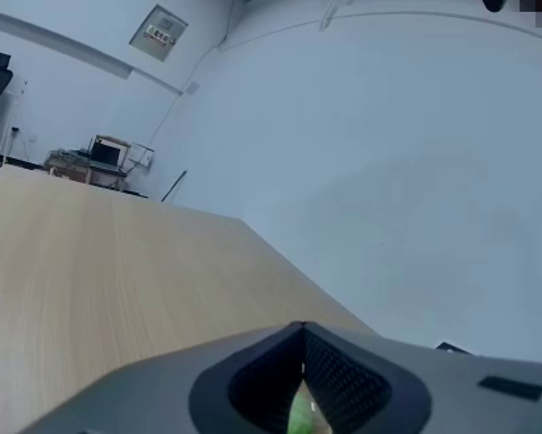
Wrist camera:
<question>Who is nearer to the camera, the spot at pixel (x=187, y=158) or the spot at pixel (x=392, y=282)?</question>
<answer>The spot at pixel (x=392, y=282)</answer>
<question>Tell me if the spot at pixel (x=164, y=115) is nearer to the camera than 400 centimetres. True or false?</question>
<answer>True</answer>
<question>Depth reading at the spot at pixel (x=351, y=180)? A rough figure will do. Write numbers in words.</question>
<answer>Seventy-three centimetres</answer>
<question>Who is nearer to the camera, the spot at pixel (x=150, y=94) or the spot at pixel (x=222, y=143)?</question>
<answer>The spot at pixel (x=222, y=143)</answer>
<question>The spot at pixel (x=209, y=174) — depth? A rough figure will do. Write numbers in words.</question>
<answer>One hundred forty-five centimetres</answer>
